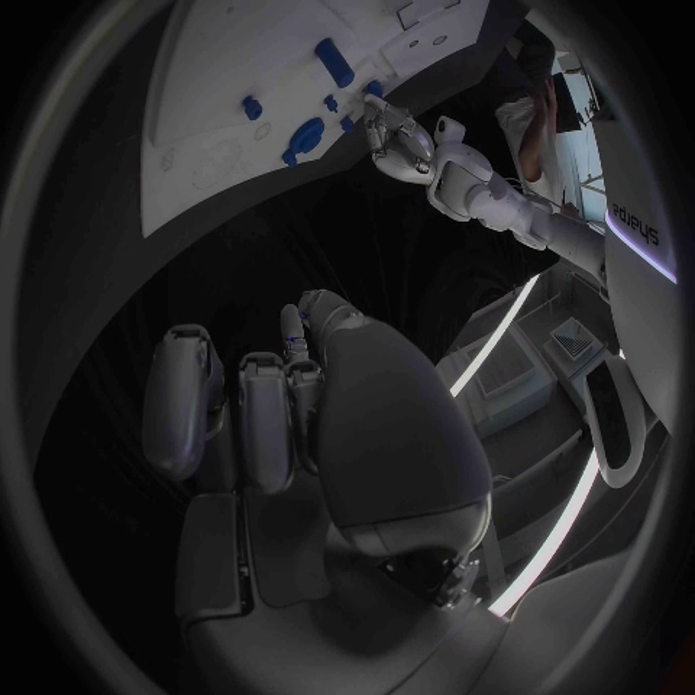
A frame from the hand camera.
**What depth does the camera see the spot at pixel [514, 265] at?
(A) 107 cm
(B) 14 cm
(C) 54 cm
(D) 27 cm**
(A)

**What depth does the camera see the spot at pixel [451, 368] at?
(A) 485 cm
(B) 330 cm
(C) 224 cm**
(C)

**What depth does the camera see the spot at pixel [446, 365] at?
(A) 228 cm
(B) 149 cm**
(A)

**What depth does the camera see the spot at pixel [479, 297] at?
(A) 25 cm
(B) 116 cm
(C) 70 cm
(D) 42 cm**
(B)

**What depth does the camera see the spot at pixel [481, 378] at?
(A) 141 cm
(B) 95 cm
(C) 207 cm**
(C)

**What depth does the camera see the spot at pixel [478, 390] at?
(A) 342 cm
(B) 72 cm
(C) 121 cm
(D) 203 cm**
(D)

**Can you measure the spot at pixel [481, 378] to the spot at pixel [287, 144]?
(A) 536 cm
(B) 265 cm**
(B)

